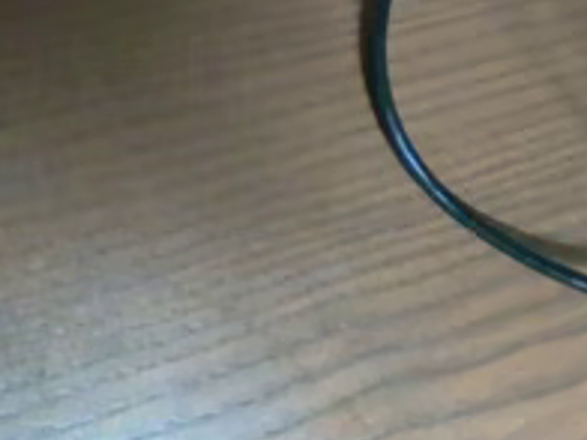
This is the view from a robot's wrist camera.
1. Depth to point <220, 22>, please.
About 22.3 cm
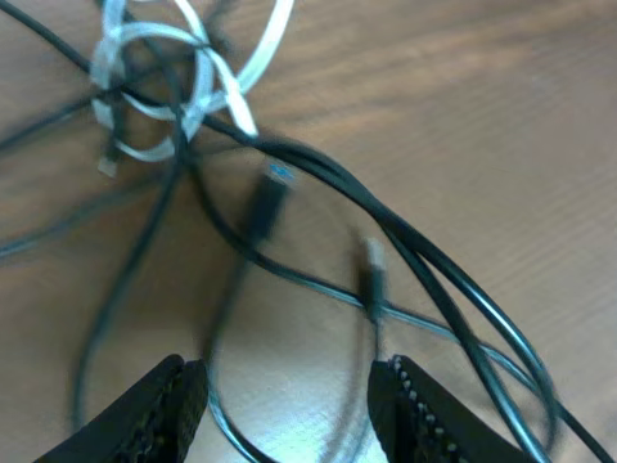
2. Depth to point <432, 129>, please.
About 22.6 cm
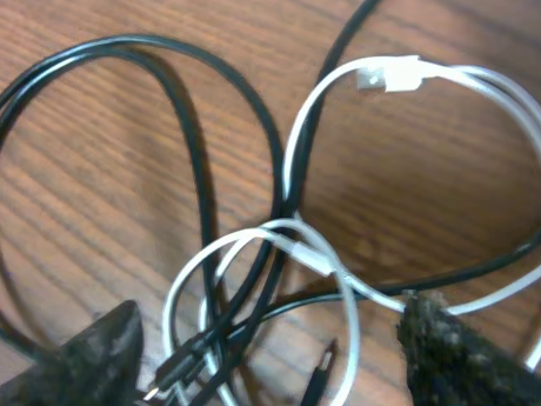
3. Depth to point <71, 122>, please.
About 19.9 cm
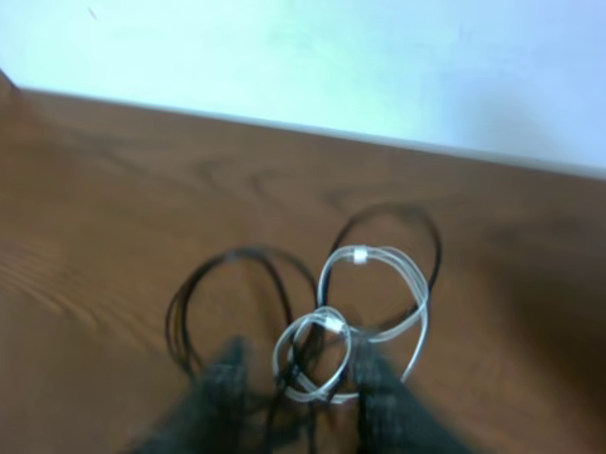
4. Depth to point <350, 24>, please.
About 41.8 cm
